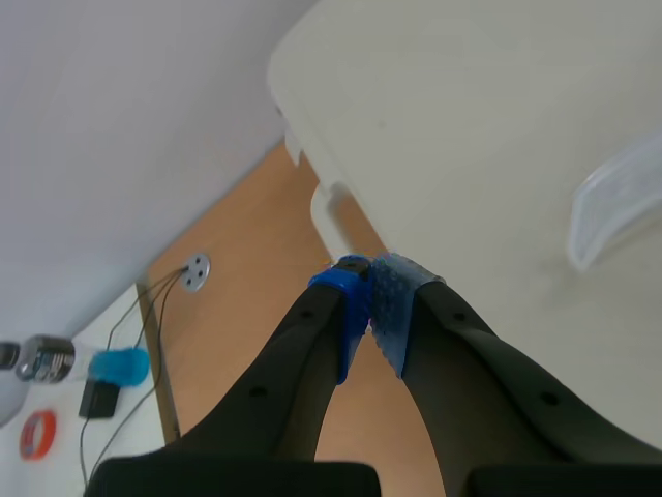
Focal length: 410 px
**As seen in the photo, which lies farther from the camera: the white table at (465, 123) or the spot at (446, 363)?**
The white table at (465, 123) lies farther out.

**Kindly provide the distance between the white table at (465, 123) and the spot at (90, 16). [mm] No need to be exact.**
That's roughly 470mm.

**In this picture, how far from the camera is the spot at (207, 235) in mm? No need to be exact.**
The depth is 764mm.

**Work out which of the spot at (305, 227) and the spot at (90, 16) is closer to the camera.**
That's the spot at (90, 16).

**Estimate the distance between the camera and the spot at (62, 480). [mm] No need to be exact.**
Roughly 742mm from the viewpoint.

